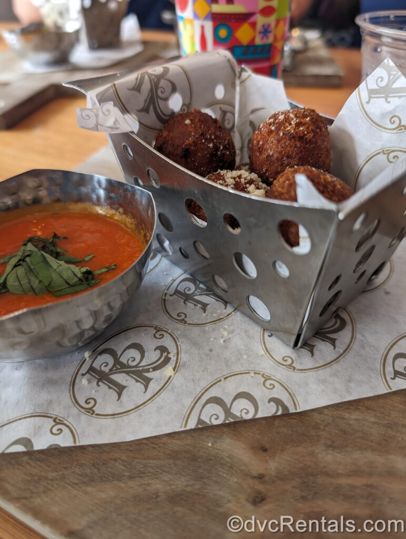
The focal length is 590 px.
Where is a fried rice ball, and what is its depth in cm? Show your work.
Location: (289, 194)
Endpoints: (279, 225), (334, 176)
Span in the image = √((334 − 279)² + (225 − 176)²) = 74 px
Physical span ≈ 3.4 cm
Depth = focal length × physical span / span in the image = 590 × 3.4 / 74 = 27.1 cm
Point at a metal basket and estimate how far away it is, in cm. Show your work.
Location: (263, 245)
Endpoints: (127, 180), (377, 275)
Span in the image = √((377 − 127)² + (275 − 180)²) = 267 px
Physical span ≈ 12.8 cm
Depth = focal length × physical span / span in the image = 590 × 12.8 / 267 = 28.3 cm
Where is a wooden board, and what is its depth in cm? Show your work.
Location: (314, 68)
Endpoints: (283, 71), (338, 65)
Span in the image = √((338 − 283)² + (71 − 65)²) = 55 px
Physical span ≈ 5.8 cm
Depth = focal length × physical span / span in the image = 590 × 5.8 / 55 = 62.2 cm
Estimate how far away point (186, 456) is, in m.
0.26
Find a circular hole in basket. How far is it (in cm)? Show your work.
Location: (367, 235)
Endpoints: (355, 251), (379, 219)
Span in the image = √((379 − 355)² + (251 − 219)²) = 40 px
Physical span ≈ 1.8 cm
Depth = focal length × physical span / span in the image = 590 × 1.8 / 40 = 26.6 cm
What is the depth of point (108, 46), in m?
0.73
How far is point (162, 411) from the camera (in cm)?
27.0
